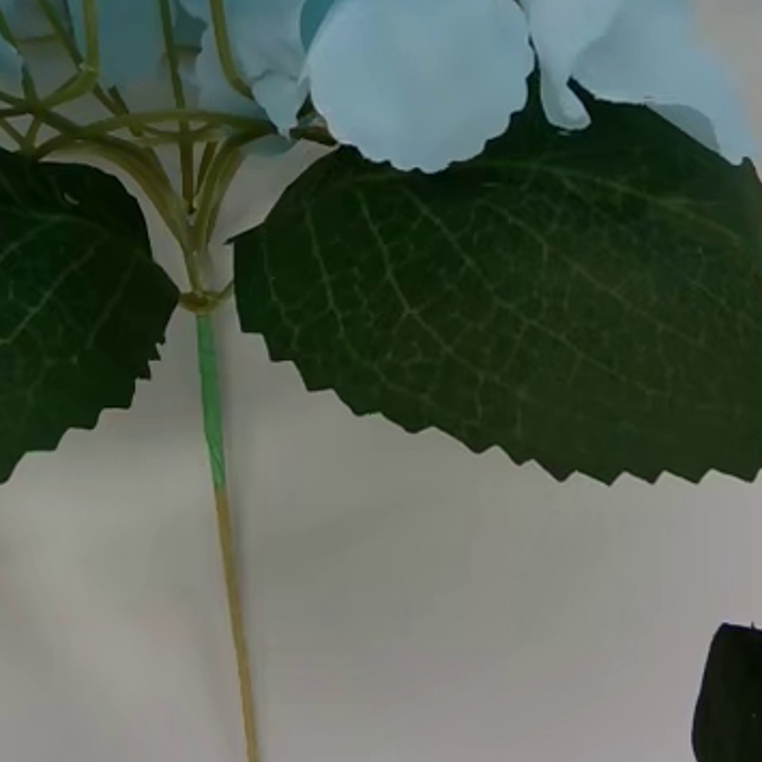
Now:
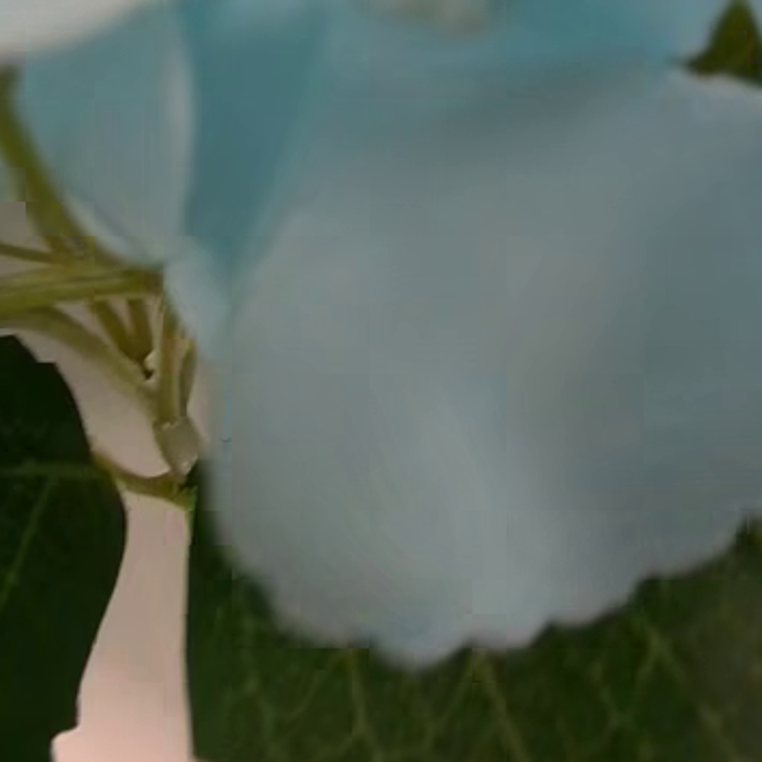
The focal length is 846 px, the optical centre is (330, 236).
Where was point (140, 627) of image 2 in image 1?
[141, 431]
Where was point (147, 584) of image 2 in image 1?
[150, 396]
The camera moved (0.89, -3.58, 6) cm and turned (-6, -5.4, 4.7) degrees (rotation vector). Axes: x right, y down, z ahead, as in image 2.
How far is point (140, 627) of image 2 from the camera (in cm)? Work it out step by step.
In image 1: (141, 431)
Lens distortion: small
Corrected for the turn = (141, 431) rotated by (6, 5.4, -4.7) degrees = (238, 348)
Shift in y = 348 − 627 = -279 px
Pixels from centre = 348 − 236 = 112 px
Depth = (focal length × move down − pixels from centre × move ahead) / shift = (846 × (-3.58) − 112 × 6) / (-279) = (-3028.68 − 672) / (-279) = -3700.68 / (-279) = 13.3 cm
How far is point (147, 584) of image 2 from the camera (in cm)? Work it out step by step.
In image 1: (150, 396)
Lens distortion: small
Corrected for the turn = (150, 396) rotated by (6, 5.4, -4.7) degrees = (244, 315)
Shift in y = 315 − 584 = -269 px
Pixels from centre = 315 − 236 = 79 px
Depth = (focal length × move down − pixels from centre × move ahead) / shift = (846 × (-3.58) − 79 × 6) / (-269) = (-3028.68 − 474) / (-269) = -3502.68 / (-269) = 13.0 cm
